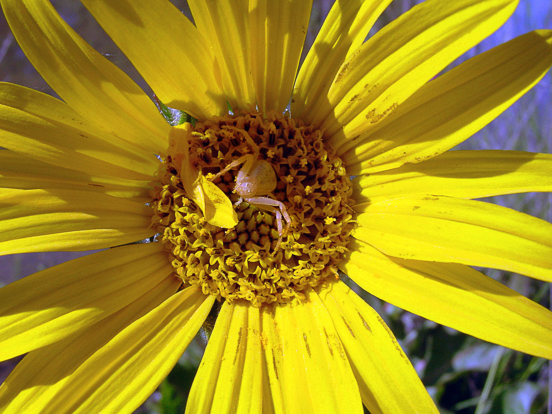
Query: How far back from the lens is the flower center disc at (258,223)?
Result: 7.9 centimeters.
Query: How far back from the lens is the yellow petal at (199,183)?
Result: 7.4 centimeters.
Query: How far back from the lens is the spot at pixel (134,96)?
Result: 7.1 centimeters.
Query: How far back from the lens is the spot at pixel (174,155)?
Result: 7.5 centimeters.
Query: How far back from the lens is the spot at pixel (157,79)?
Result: 7.0 centimeters.
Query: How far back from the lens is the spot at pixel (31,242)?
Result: 6.4 centimeters.
